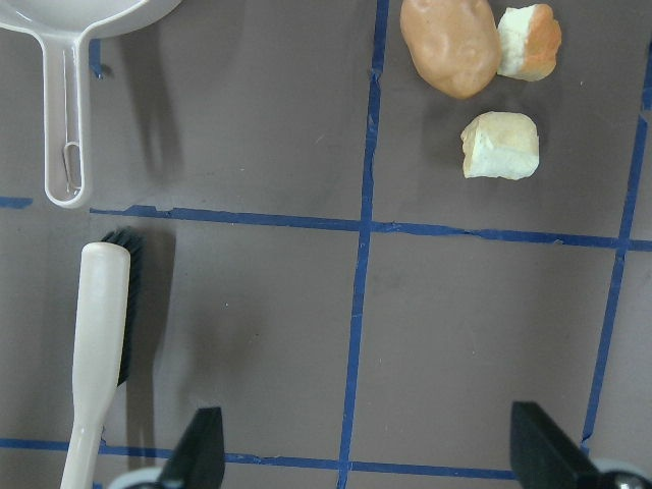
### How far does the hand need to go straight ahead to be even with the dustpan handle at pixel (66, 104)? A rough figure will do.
approximately 0.20 m

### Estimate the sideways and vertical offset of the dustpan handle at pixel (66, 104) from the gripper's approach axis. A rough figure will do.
left by 0.21 m, up by 0.14 m

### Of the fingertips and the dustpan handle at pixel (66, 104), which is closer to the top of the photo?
the dustpan handle at pixel (66, 104)

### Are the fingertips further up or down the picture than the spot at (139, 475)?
up

